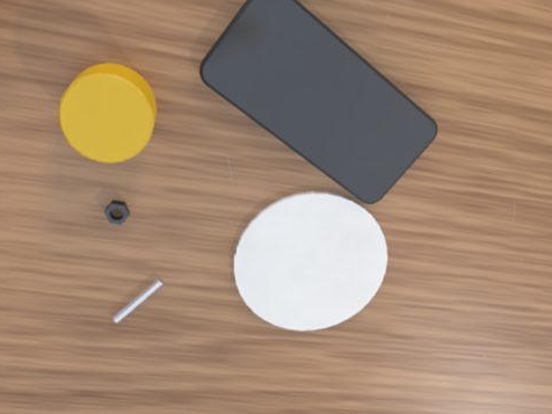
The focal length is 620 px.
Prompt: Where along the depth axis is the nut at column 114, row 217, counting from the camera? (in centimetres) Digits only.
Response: 39.1

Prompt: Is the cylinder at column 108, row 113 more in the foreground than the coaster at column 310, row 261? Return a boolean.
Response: true

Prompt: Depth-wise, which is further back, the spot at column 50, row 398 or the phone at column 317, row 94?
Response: spot at column 50, row 398

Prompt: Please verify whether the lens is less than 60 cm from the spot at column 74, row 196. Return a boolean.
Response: true

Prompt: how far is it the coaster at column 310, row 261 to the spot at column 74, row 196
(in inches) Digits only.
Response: 6.1

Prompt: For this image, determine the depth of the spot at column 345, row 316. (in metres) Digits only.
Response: 0.439

